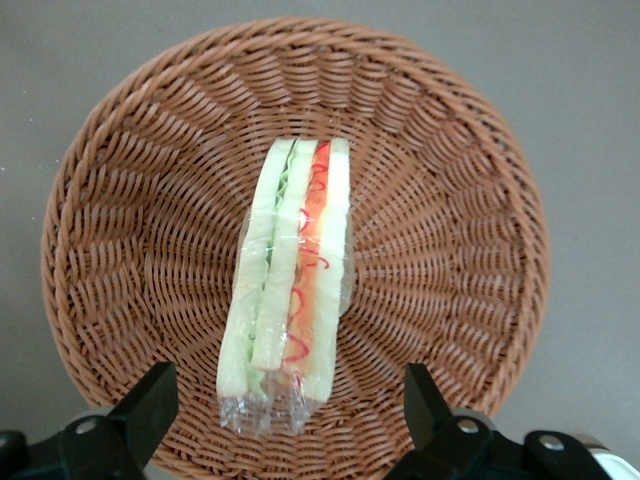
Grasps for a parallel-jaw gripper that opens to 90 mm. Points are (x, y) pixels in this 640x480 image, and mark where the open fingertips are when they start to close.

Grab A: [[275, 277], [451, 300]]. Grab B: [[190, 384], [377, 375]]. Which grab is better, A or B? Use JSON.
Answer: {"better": "B", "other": "finger_hits_object"}

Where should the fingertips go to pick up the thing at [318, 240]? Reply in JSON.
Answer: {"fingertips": [[202, 304], [368, 293]]}

